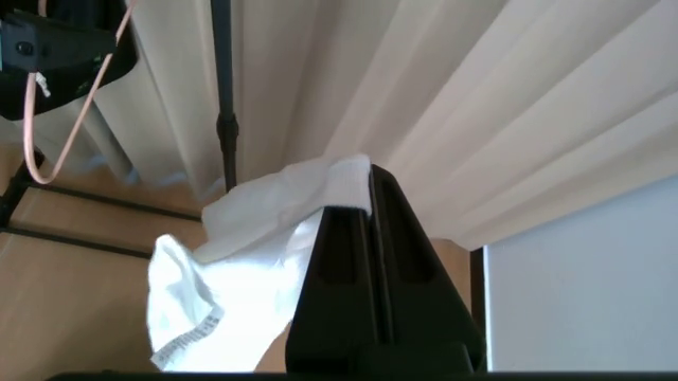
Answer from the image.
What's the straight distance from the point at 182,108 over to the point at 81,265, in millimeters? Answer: 696 millimeters
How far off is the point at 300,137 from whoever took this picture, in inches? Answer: 37.7 inches
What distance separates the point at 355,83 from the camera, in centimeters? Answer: 67.9 centimeters
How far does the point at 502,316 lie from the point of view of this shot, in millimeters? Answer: 1221 millimeters
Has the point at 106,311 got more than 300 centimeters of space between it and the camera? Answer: No
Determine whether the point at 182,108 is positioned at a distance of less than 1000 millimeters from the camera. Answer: Yes
